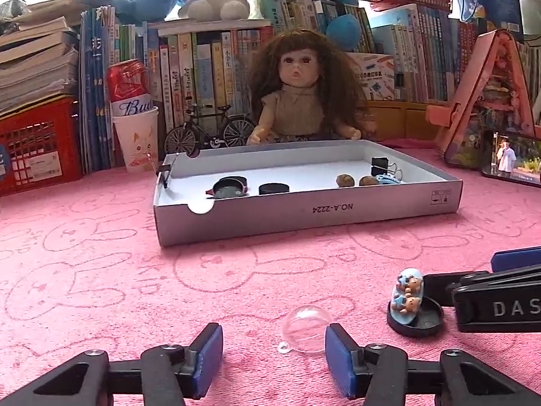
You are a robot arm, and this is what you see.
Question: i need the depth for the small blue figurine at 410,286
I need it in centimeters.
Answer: 18 centimeters.

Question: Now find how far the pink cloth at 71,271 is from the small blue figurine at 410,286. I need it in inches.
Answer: 10 inches.

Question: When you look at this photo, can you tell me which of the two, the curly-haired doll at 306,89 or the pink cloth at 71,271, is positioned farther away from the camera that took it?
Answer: The curly-haired doll.

